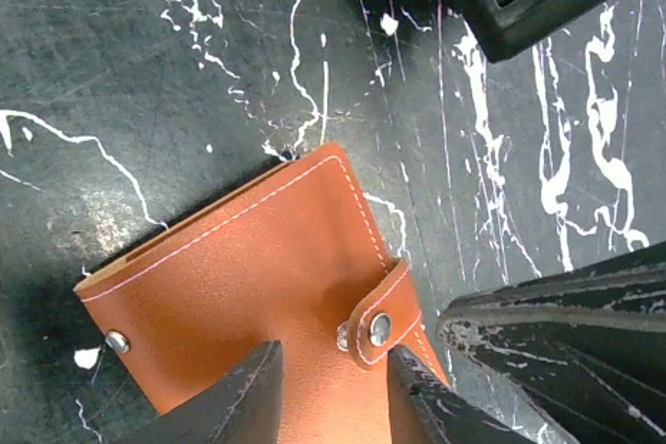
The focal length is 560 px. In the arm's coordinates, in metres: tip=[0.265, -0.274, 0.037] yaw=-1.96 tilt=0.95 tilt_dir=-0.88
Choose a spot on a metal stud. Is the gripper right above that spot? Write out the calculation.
Metal stud: pixel (115, 338)
Spot straight below the gripper: (310, 351)
Gap right in the image: about -0.052 m
Gap up in the image: about 0.007 m
Image right, in the arm's axes = (cos(yaw), sin(yaw)) = (cos(-1.96), sin(-1.96)) = (-0.379, -0.925)
Image up, in the arm's axes = (-sin(yaw), cos(yaw)) = (0.925, -0.379)
Move = gap right * image right + gap up * image up = -0.052 * (-0.379, -0.925) + 0.007 * (0.925, -0.379) = (0.026, 0.045) m
Target = tip + move = (0.265, -0.274) + (0.026, 0.045) = (0.291, -0.229) m
Distance to move = sqrt(0.026^2 + 0.045^2) = 0.052 m
Lined up (within 0.02 m)? 0.052 >= 0.02, so no
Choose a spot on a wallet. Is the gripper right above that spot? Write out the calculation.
Wallet: pixel (284, 262)
Spot straight below the gripper: (310, 351)
Gap right in the image: about -0.009 m
Gap up in the image: about 0.025 m
Image right, in the arm's axes = (cos(yaw), sin(yaw)) = (cos(-1.96), sin(-1.96)) = (-0.379, -0.925)
Image up, in the arm's axes = (-sin(yaw), cos(yaw)) = (0.925, -0.379)
Move = gap right * image right + gap up * image up = -0.009 * (-0.379, -0.925) + 0.025 * (0.925, -0.379) = (0.027, -0.001) m
Target = tip + move = (0.265, -0.274) + (0.027, -0.001) = (0.292, -0.275) m
Distance to move = sqrt(0.027^2 + (-0.001)^2) = 0.027 m
Lined up (within 0.02 m)? 0.027 >= 0.02, so no
